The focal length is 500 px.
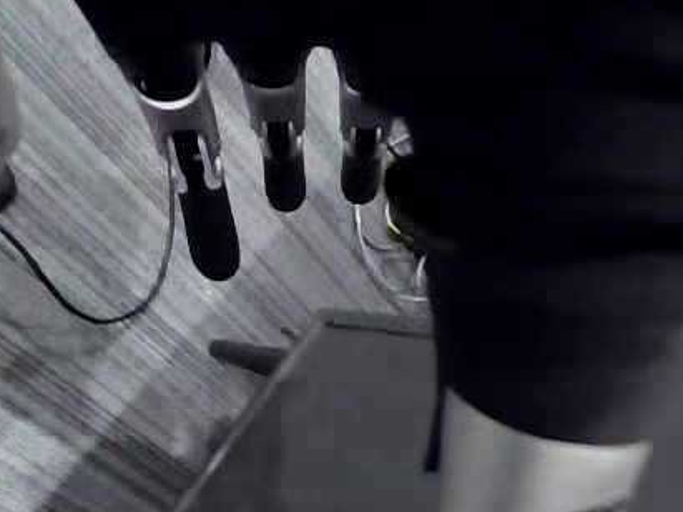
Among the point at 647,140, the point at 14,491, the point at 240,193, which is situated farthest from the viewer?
the point at 240,193

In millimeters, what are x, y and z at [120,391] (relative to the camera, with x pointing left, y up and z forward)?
(275, -169, 625)

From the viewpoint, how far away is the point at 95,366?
0.61 meters

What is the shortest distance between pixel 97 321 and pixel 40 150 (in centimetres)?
20.5

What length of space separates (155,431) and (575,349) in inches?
26.54

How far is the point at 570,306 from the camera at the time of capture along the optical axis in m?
0.06

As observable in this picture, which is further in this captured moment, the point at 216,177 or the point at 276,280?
the point at 276,280

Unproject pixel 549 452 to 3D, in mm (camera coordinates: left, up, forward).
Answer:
(-30, -28, 72)

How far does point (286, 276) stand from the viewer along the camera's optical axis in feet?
2.47

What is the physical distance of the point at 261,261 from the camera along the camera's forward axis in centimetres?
73.3

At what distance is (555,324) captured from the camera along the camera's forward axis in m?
0.06

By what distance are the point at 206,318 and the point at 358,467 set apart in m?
0.43

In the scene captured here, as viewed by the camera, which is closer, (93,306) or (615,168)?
(615,168)

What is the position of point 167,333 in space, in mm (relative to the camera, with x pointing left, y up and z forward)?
(229, -102, 659)

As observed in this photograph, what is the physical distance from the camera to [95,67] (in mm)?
593

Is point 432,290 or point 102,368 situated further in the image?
point 102,368

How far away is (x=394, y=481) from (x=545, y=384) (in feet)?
0.78

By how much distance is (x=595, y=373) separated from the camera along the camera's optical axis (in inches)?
2.60

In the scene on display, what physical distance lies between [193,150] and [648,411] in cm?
11.7

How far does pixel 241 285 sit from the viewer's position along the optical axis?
717 mm

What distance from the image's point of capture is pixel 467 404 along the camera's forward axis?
7.7 centimetres

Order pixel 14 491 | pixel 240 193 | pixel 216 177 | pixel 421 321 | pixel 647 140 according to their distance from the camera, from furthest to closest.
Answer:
pixel 240 193, pixel 14 491, pixel 421 321, pixel 216 177, pixel 647 140

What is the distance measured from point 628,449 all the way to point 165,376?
656 mm
